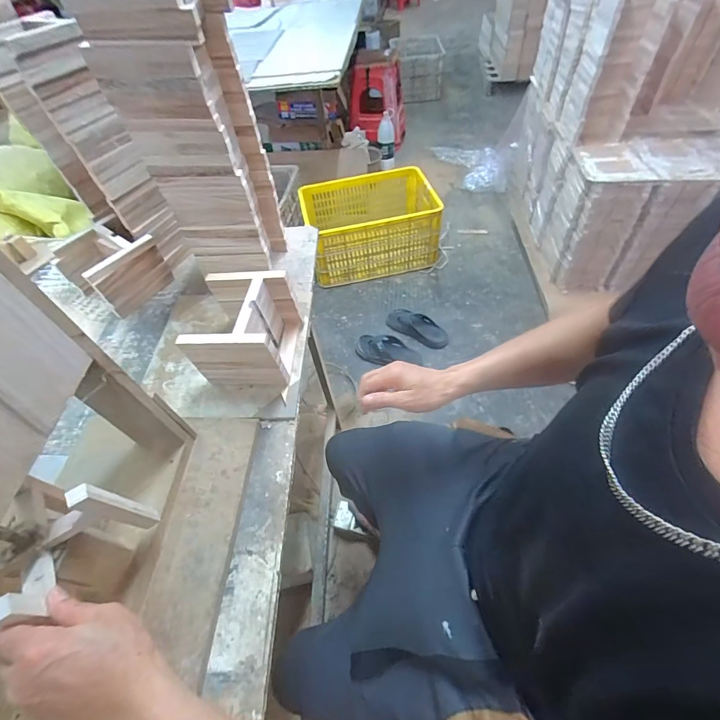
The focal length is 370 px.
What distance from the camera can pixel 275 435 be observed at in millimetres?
632

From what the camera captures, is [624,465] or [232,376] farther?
[232,376]

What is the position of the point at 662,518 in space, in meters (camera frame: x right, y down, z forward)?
(0.136, 0.071, 0.167)

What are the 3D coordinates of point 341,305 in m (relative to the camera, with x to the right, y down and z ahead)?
(-0.085, -0.256, 1.736)

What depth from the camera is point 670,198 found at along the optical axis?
1.149m

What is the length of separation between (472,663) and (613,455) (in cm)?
40.1

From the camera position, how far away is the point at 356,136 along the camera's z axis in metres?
2.057

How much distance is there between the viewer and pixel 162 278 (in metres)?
0.863

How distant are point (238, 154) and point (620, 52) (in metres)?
1.203

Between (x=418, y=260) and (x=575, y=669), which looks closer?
(x=575, y=669)

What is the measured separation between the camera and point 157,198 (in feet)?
2.617

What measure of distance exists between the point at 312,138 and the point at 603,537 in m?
2.315

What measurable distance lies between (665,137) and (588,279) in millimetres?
510

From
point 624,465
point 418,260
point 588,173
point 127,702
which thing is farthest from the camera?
point 418,260

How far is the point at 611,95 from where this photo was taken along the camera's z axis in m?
1.217

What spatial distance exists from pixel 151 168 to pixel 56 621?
2.071ft

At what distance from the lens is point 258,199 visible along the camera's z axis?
82.2cm

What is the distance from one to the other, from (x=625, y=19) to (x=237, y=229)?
48.53 inches

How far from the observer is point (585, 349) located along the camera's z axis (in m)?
0.495

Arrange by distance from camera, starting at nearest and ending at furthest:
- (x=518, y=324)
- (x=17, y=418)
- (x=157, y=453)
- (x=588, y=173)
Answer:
(x=17, y=418), (x=157, y=453), (x=588, y=173), (x=518, y=324)

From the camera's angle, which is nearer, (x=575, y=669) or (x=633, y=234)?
(x=575, y=669)

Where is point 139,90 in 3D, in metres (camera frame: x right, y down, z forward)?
(-0.313, -0.382, 0.527)

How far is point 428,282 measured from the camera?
1760 millimetres
